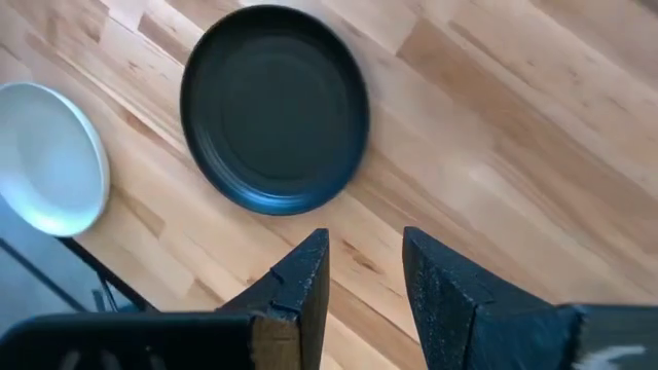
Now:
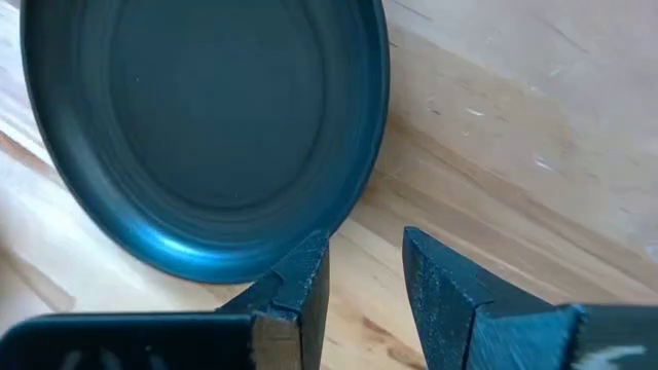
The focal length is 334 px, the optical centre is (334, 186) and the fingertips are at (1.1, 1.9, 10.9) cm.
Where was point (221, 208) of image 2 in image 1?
[274, 176]
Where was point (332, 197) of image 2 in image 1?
[335, 178]
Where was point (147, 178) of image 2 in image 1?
[234, 156]
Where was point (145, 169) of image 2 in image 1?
[233, 151]
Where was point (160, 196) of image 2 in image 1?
[240, 166]
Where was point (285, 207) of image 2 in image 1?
[309, 180]
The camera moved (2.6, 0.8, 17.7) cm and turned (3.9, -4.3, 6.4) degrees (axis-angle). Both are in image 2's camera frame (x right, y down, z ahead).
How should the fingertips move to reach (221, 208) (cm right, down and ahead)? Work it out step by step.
Same point in image 1: (274, 176)
Lens distortion: small
With the camera's turn undone = (274, 176) rotated by (-3.9, 4.3, -6.4) degrees = (300, 204)
Parallax in x = 300 - 221 = 79 px
Pixels from centre = 300 - 334 = -34 px
Depth = (focal length × move right - pixels from centre × move ahead) / parallax = (334 × 2.6 - (-34) × 17.7) / 79 = (868.4 - (-601.8)) / 79 = 1470.2 / 79 = 18.6 cm
Right of the camera = (x - centre x) × depth / focal length = (221 - 334) × 18.6 / 334 = -6.3 cm
Down from the camera = (y - centre y) × depth / focal length = (208 - 186) × 18.6 / 334 = 1.2 cm
From the fingertips = (right, down, depth) - fingertips = (-6.3, 1.2, 18.6) - (1.1, 1.9, 10.9) = (-7.4, -0.7, 7.7) cm
Would closing now pinch that exact spot? no
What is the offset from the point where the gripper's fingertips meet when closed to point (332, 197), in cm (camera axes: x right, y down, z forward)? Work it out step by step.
Same point in image 1: (335, 178)
Lens distortion: small
With the camera's turn undone = (335, 178) rotated by (-3.9, 4.3, -6.4) degrees = (360, 199)
Parallax in x = 360 - 332 = 28 px
Pixels from centre = 360 - 334 = 26 px
Depth = (focal length × move right - pixels from centre × move ahead) / parallax = (334 × 2.6 - 26 × 17.7) / 28 = (868.4 - 460.2) / 28 = 408.2 / 28 = 14.6 cm
Right of the camera = (x - centre x) × depth / focal length = (332 - 334) × 14.6 / 334 = -0.1 cm
Down from the camera = (y - centre y) × depth / focal length = (197 - 186) × 14.6 / 334 = 0.5 cm
From the fingertips = (right, down, depth) - fingertips = (-0.1, 0.5, 14.6) - (1.1, 1.9, 10.9) = (-1.2, -1.4, 3.7) cm
Would closing now pinch that exact spot? no
